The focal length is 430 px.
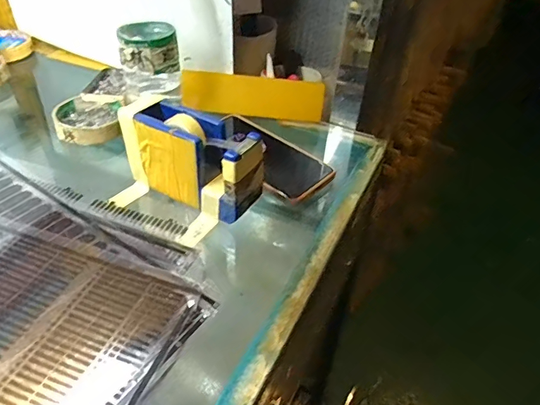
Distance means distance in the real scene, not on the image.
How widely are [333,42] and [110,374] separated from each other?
1.594ft

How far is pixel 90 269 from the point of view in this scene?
14.28 inches

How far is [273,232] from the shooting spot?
2.216 feet

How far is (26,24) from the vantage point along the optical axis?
0.723m

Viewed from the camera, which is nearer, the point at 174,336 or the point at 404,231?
the point at 174,336

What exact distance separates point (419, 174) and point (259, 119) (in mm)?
696

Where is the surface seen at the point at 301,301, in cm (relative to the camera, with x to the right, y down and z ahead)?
(2.6, 8.1, 35.6)

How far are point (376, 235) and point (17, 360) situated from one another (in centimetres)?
92.5

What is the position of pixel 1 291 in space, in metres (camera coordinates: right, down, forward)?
(-0.212, 0.070, 0.342)

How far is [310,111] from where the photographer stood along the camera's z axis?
56.3 centimetres

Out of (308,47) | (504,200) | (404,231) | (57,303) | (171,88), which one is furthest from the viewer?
(504,200)

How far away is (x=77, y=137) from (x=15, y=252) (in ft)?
0.569

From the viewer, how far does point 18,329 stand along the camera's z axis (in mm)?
318

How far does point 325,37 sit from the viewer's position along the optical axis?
0.595 m

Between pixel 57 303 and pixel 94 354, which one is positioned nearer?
pixel 94 354

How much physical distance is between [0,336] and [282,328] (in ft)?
0.673

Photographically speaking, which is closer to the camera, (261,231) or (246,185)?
(246,185)

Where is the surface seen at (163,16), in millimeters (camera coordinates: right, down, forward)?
(-145, -253, 589)

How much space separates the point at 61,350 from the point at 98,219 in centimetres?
13.7

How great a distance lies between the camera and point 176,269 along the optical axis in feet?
1.195

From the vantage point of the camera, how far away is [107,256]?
0.374 m

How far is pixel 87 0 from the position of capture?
0.652 m

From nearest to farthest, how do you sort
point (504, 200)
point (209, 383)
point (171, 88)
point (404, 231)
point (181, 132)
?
point (209, 383) → point (181, 132) → point (171, 88) → point (404, 231) → point (504, 200)
